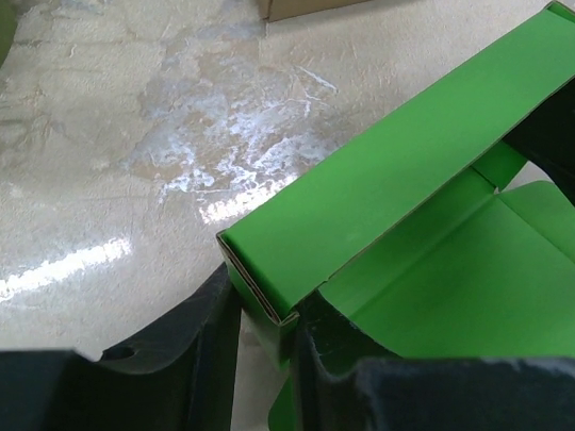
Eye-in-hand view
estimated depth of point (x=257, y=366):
6.7 in
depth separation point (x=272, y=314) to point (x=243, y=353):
2.8 in
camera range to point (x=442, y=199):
7.2 in
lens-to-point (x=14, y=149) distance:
6.6 in
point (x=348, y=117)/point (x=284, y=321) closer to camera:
point (x=284, y=321)
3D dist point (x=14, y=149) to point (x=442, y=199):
7.2 in
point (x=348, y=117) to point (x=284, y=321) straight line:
4.6 in
